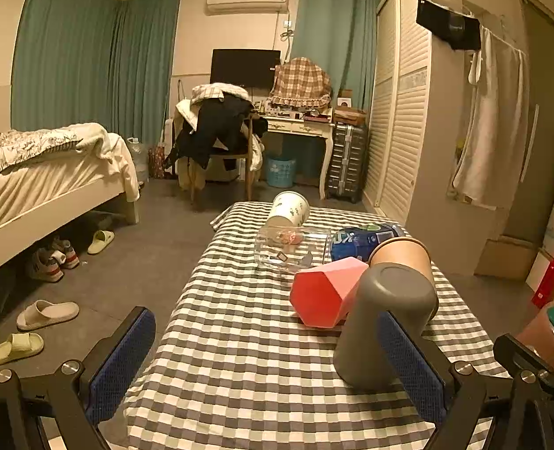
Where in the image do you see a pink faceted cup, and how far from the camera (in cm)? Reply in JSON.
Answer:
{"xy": [327, 293], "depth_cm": 26.3}

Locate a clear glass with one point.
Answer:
(291, 246)

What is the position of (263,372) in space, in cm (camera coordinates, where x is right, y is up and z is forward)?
(-1.1, -13.2, 22.0)

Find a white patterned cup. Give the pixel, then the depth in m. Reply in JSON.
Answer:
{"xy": [288, 209], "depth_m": 0.460}

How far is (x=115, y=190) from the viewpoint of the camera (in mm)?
1378

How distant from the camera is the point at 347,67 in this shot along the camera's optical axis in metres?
2.430

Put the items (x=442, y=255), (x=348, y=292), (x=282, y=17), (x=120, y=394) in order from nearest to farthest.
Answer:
(x=120, y=394) → (x=348, y=292) → (x=442, y=255) → (x=282, y=17)

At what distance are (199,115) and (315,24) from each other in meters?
1.808

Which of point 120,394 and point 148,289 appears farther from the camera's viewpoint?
point 148,289

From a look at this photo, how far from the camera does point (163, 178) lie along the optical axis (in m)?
2.712

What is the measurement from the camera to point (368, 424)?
0.172 meters

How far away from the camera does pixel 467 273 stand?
4.644ft

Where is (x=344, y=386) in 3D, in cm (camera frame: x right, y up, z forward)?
(6.2, -14.5, 21.0)

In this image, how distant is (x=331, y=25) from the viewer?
2.261 metres

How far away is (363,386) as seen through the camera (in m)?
0.205

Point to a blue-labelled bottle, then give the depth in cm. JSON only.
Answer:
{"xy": [364, 237], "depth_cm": 36.4}

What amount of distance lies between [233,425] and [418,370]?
16.1cm

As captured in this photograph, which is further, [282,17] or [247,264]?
[282,17]

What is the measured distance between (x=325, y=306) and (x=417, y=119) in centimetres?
152.8

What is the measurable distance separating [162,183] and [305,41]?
6.922 ft

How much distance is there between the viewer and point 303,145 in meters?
2.688
